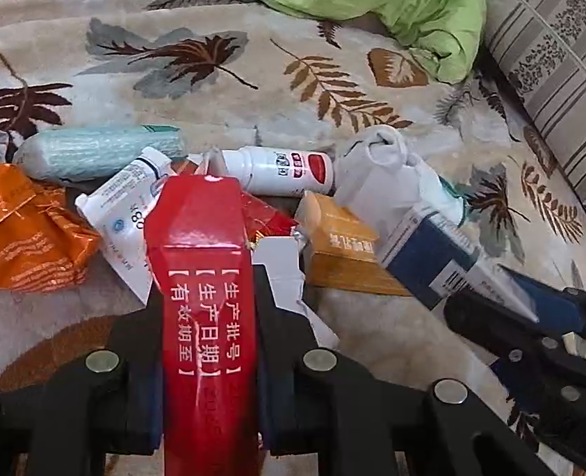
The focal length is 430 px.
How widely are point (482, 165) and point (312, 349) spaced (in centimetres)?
45.7

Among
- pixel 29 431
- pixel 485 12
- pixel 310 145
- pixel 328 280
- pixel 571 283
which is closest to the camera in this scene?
pixel 29 431

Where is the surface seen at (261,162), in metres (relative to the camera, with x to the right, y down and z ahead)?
(-0.018, -0.044, 0.249)

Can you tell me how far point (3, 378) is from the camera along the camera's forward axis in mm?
129

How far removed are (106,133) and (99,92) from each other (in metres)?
0.09

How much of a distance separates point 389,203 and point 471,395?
183mm

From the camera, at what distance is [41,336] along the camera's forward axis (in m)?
0.15

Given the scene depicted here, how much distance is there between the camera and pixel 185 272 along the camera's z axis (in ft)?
0.27

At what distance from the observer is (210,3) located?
16.66 inches

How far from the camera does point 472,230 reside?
375mm

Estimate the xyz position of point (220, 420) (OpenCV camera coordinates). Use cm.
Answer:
(-1.4, 3.9, 8.4)

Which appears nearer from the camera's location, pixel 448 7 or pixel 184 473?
pixel 184 473

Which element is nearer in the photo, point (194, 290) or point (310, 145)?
point (194, 290)

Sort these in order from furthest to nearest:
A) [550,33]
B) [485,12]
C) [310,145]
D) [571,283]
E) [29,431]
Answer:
[485,12], [550,33], [571,283], [310,145], [29,431]

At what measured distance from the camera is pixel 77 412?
0.06 meters

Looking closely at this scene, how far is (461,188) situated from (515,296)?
0.28 meters

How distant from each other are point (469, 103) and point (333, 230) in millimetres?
460

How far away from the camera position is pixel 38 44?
9.41 inches

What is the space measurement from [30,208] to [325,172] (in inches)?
7.10

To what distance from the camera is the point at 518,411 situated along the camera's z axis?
24.7 cm

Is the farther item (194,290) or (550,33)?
(550,33)

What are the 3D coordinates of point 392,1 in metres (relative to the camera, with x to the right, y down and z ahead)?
(0.180, -0.376, 0.616)

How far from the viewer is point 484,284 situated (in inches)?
6.38
